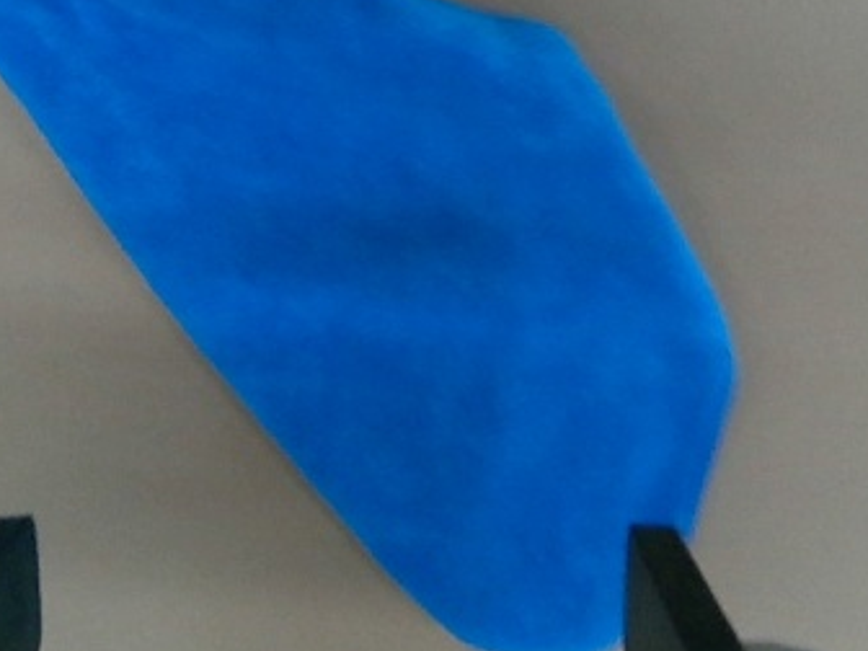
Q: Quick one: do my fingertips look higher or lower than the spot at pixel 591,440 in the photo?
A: Lower.
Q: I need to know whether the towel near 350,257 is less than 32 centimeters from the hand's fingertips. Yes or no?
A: Yes.
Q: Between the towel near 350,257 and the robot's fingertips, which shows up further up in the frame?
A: The towel near 350,257.
